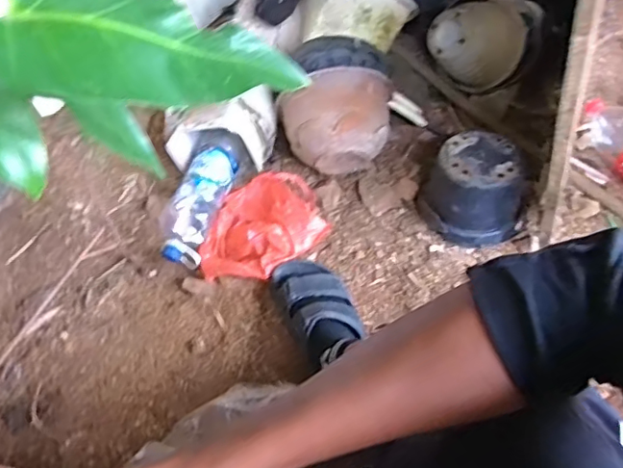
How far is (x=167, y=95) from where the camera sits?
0.344 m

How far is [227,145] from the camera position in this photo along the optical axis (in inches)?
40.10

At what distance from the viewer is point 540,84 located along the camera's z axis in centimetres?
109.8

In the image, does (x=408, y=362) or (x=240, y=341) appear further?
(x=240, y=341)

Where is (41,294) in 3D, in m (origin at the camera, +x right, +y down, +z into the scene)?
(-0.482, 0.107, 0.983)

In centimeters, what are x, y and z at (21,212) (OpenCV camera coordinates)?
(-55.5, -4.1, 105.4)

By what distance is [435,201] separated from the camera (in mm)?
922

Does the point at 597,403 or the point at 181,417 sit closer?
the point at 597,403

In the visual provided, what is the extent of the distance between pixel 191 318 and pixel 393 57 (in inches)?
26.99

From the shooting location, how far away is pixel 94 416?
83.4 centimetres

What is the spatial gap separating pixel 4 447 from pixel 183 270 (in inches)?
14.79

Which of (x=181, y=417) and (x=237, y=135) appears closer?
(x=181, y=417)

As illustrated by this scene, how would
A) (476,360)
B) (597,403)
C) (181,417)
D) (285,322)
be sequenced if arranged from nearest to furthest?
1. (476,360)
2. (597,403)
3. (181,417)
4. (285,322)

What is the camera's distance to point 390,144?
1116 millimetres

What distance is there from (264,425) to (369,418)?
0.193 ft

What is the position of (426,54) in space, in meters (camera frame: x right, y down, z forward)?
(0.238, -0.371, 1.139)

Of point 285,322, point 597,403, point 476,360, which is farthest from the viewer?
point 285,322

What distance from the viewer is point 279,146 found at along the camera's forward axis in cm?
111.4

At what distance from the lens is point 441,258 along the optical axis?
3.048 feet

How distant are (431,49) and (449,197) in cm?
37.4

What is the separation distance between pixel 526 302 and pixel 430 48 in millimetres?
921

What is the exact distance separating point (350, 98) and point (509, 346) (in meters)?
0.708

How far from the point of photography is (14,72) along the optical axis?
0.984ft
